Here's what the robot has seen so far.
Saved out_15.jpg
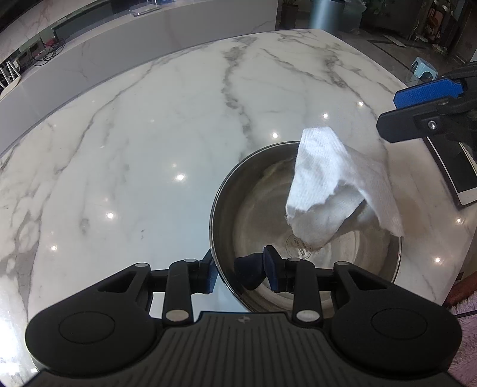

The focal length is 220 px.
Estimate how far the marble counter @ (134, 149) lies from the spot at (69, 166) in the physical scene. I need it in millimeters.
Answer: Estimated: 106 mm.
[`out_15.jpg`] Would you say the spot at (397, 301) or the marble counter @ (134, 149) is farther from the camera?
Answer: The marble counter @ (134, 149) lies farther out.
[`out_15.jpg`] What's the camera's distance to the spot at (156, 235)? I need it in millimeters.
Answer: It's 197 mm away.
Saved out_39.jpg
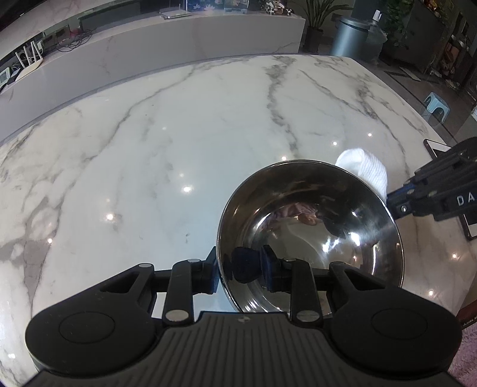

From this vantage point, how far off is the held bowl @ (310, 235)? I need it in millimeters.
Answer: 176 mm from the camera.
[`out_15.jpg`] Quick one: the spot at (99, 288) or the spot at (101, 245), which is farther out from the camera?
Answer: The spot at (101, 245) is further.
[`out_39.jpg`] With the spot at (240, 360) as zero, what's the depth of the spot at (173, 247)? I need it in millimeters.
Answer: Approximately 148 mm.
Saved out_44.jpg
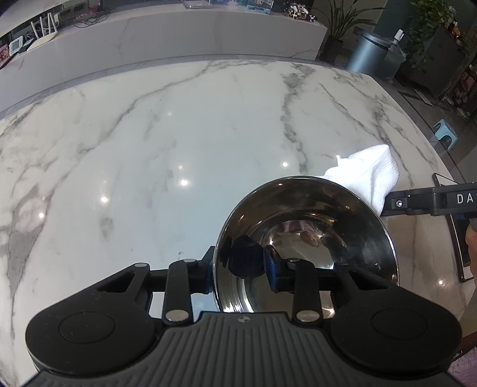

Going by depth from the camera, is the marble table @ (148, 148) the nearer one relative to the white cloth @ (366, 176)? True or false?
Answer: False.
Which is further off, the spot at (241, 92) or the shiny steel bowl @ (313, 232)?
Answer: The spot at (241, 92) is the farther one.
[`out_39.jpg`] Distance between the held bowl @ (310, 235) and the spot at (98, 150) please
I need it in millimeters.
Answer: Close to 269 mm.
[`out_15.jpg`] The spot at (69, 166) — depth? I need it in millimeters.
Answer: Roughly 232 mm from the viewpoint.
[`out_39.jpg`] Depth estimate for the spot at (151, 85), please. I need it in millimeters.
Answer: It's 322 mm away.
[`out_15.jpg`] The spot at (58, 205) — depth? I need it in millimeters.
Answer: Roughly 205 mm from the viewpoint.
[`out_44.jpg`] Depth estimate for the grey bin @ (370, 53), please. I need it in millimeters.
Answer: That's 1222 mm.
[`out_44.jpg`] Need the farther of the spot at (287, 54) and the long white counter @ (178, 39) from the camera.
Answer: The spot at (287, 54) lies farther out.
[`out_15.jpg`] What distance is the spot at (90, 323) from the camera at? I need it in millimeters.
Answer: That's 48 mm.
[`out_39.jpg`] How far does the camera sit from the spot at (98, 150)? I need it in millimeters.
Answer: Somewhere near 241 mm.
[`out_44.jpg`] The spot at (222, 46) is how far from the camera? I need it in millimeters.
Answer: 1134 mm from the camera.
